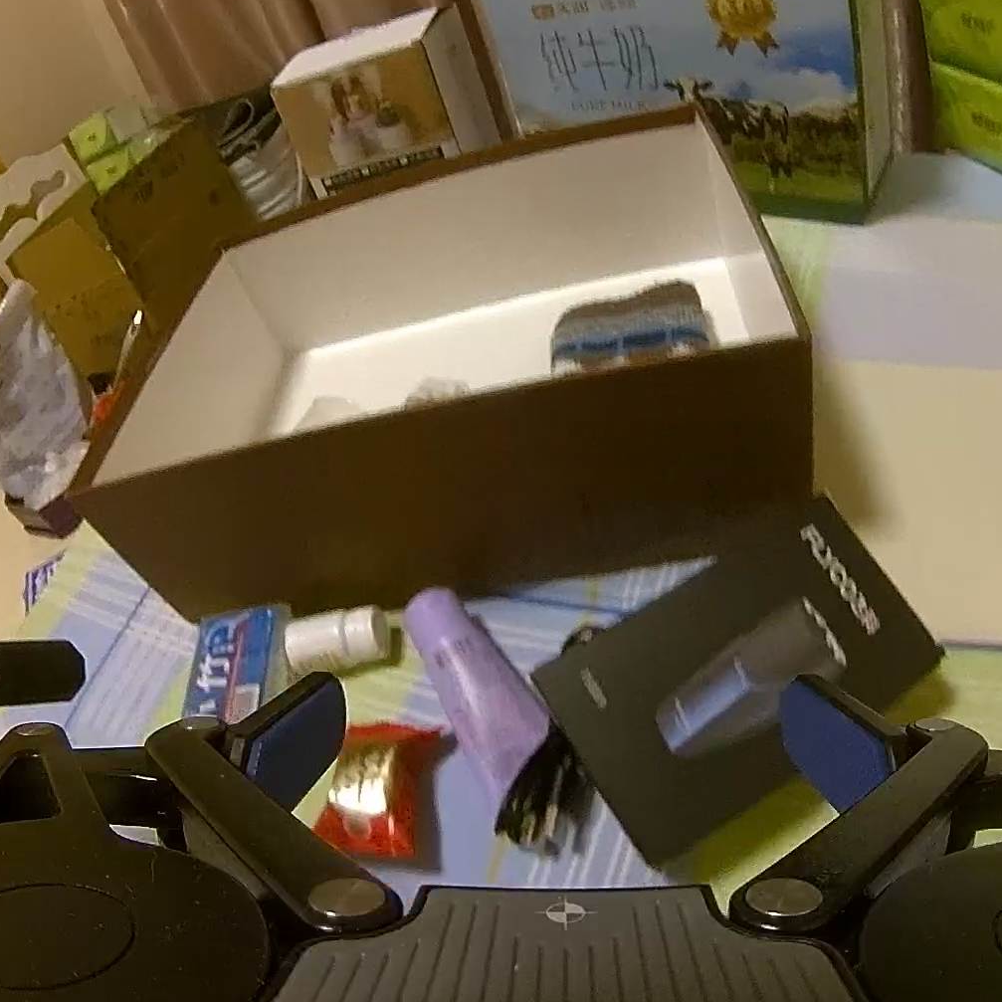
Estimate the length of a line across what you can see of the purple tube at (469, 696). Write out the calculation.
True size ≈ 3.5 cm
Endpoints: (443, 711), (517, 670)
Size in the image = √((517 - 443)² + (711 - 670)²) = 85 px
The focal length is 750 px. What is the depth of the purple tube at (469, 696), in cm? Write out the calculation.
Distance from the camera = focal length × true size / size in the image = 750 × 3.5 / 85 = 30.9 cm
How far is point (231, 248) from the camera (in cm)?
45.6
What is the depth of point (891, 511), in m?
0.32
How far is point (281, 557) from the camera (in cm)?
32.8
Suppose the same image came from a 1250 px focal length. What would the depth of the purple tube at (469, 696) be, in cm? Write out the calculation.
Distance from the camera = focal length × true size / size in the image = 1250 × 3.5 / 85 = 51.5 cm
